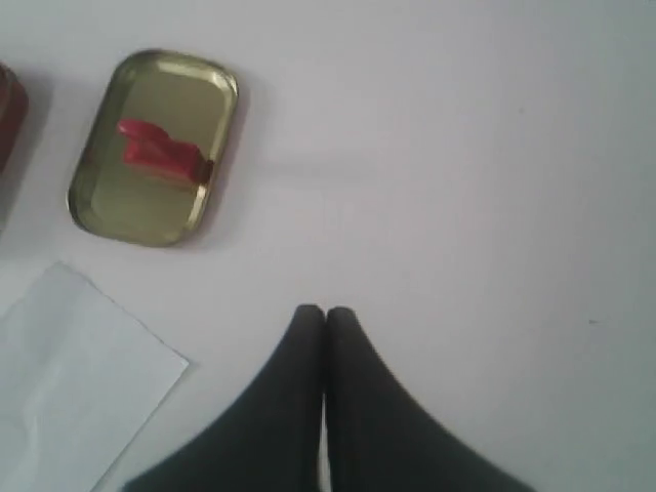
1. If the camera panned left, would the white paper seen at 85,373's distance from the centre of the view grow?
no
2. Which side of the white paper seen at 85,373 do I nudge, right or left, so it ends up closer to the middle of the image?
left
